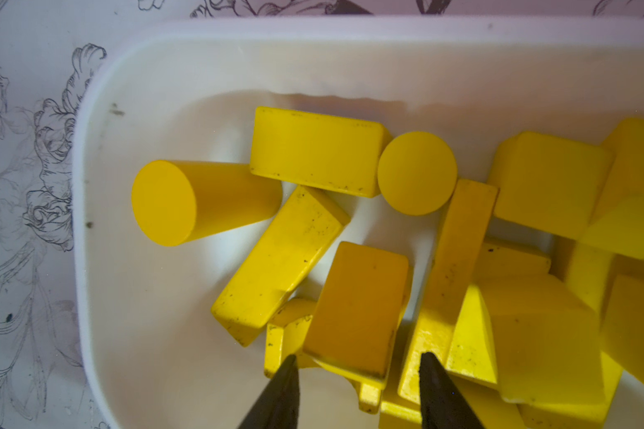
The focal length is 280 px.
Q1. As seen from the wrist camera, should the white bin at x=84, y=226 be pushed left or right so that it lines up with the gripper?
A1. Right

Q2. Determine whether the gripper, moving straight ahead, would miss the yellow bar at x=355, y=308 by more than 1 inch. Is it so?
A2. No

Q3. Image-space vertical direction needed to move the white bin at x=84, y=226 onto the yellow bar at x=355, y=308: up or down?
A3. Down

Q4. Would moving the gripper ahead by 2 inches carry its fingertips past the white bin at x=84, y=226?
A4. Yes

